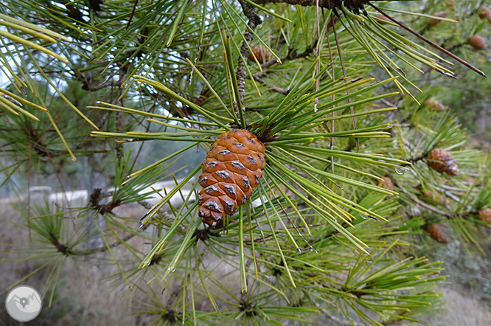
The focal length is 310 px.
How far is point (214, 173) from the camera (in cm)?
22.1
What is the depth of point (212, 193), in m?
0.216
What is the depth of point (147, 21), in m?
0.290
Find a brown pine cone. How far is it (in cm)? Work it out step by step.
Pixel: (229, 175)
Opposite edges: (208, 224), (248, 131)
Size in pixels = √((248 − 208)² + (224 − 131)²) = 101 px
True size ≈ 7.2 cm
Depth = focal length × true size / size in pixels = 310 × 7.2 / 101 = 22.1 cm
